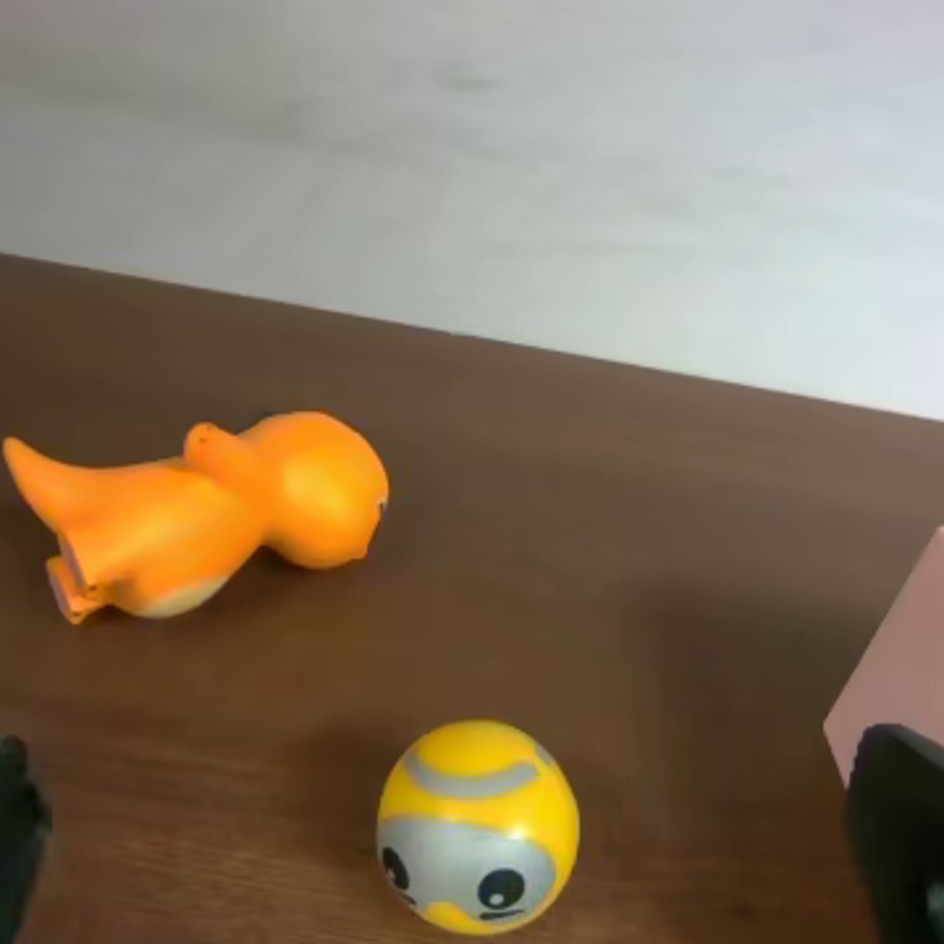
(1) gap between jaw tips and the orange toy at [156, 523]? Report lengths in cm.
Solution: 23.5
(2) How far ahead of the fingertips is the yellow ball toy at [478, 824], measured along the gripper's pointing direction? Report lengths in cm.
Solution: 9.1
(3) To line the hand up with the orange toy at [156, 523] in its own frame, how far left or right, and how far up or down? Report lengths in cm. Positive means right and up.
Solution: [-10.7, -7.7]
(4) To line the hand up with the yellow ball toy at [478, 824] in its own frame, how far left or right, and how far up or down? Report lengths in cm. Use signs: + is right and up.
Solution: [0.7, -11.0]
